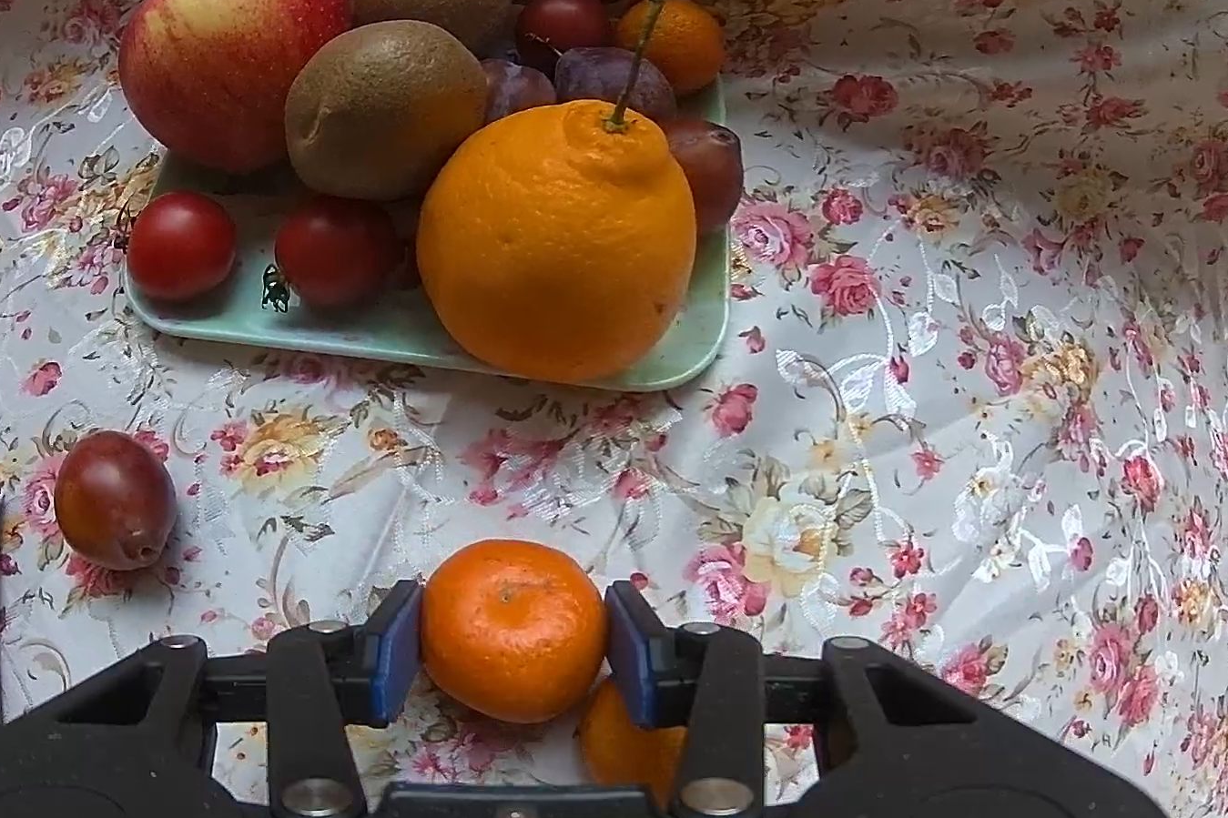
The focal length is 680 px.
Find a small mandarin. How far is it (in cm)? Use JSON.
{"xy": [511, 626], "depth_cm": 12.8}
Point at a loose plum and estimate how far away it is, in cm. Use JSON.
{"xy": [116, 498], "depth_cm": 14.5}
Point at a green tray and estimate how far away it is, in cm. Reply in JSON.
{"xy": [369, 328], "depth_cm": 18.3}
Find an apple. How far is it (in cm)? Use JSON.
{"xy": [222, 49], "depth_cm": 14.1}
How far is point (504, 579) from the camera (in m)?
0.134
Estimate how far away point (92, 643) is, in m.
0.160
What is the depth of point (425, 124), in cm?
14.4
